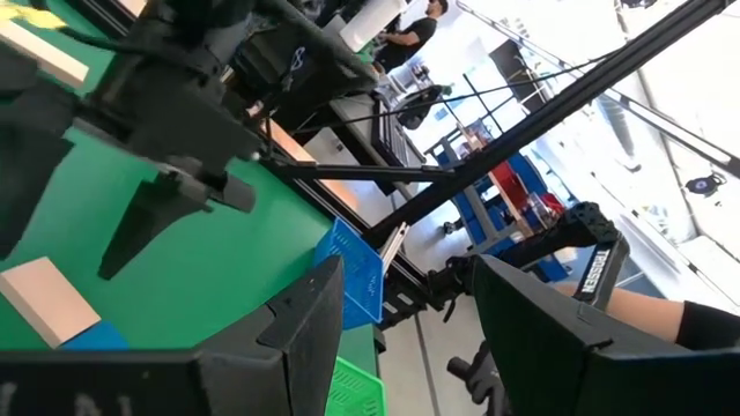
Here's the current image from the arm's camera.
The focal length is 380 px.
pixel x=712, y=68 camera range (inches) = 120.9
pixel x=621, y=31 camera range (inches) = 129.9
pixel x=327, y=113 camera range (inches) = 39.6
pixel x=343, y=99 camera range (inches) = 42.3
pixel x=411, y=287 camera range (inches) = 34.0
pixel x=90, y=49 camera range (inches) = 17.7
